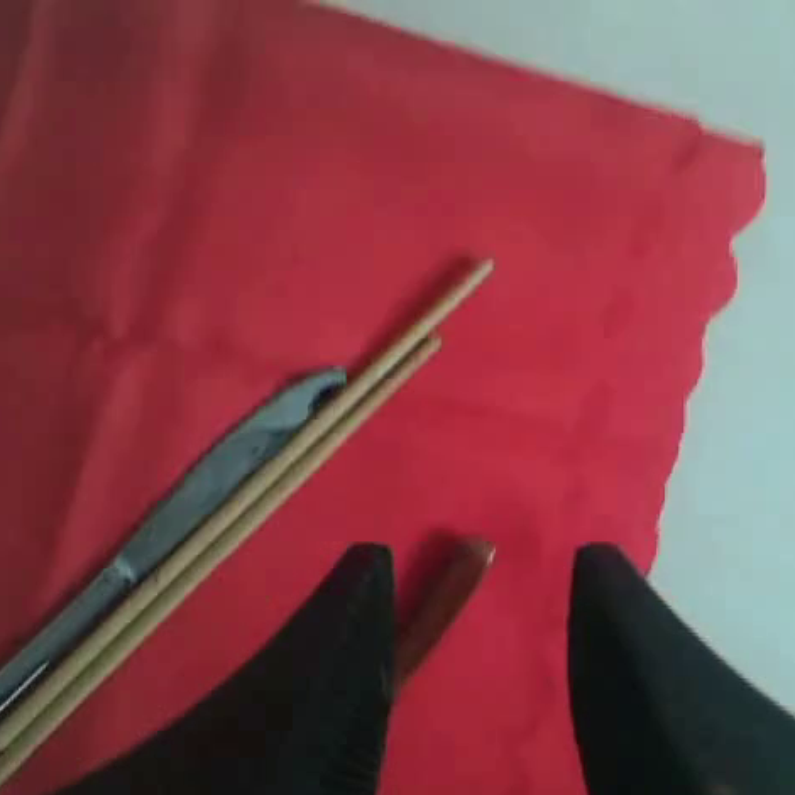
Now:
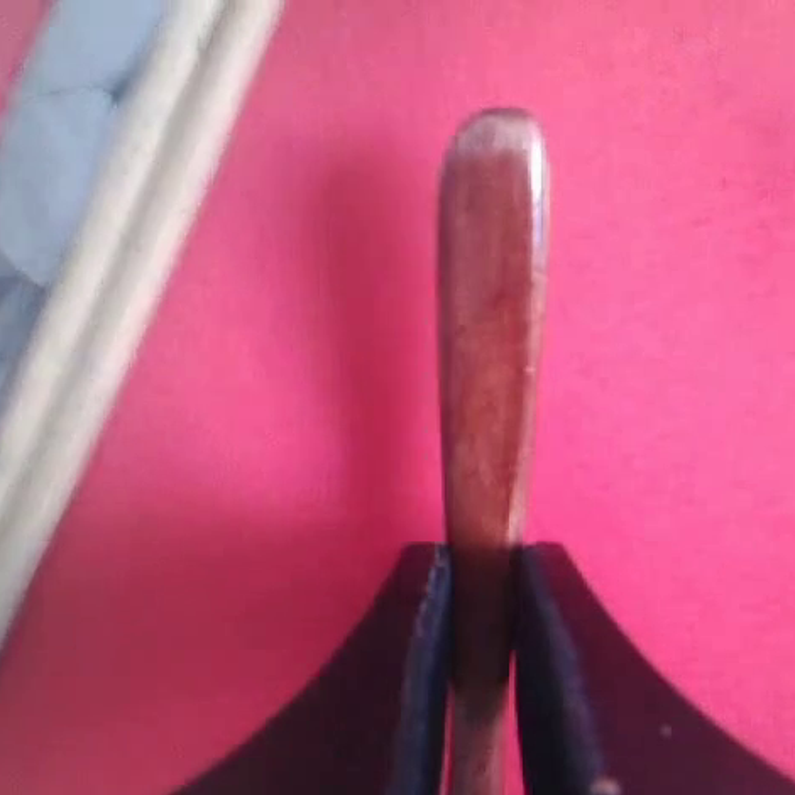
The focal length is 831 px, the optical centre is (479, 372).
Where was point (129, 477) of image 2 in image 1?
[205, 613]
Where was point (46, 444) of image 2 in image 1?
[173, 588]
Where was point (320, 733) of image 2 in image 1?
on the gripper
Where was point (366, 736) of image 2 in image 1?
on the gripper
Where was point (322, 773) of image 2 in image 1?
on the gripper
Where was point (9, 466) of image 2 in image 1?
[152, 595]
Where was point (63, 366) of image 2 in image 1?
[196, 555]
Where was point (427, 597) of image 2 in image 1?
on the gripper
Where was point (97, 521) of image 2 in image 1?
[181, 630]
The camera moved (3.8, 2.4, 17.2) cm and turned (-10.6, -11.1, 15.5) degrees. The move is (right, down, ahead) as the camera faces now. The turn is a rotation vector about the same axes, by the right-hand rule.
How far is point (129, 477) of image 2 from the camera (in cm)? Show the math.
Match in image 1: (205, 613)
Lens distortion: small
Without the rotation = (205, 613) rotated by (10.6, 11.1, -15.5) degrees = (429, 487)
Disparity in x = 429 - 129 = 300 px
Pixels from centre = 429 - 479 = -50 px
Depth = (focal length · move right - pixels from centre · move ahead) / disparity = (831 · 3.8 - (-50) · 17.2) / 300 = (3157.8 - (-860)) / 300 = 4017.8 / 300 = 13.4 cm
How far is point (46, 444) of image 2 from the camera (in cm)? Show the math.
Match in image 1: (173, 588)
Lens distortion: small
Without the rotation = (173, 588) rotated by (10.6, 11.1, -15.5) degrees = (394, 472)
Disparity in x = 394 - 46 = 348 px
Pixels from centre = 394 - 479 = -85 px
Depth = (focal length · move right - pixels from centre · move ahead) / disparity = (831 · 3.8 - (-85) · 17.2) / 348 = (3157.8 - (-1462)) / 348 = 4619.8 / 348 = 13.3 cm
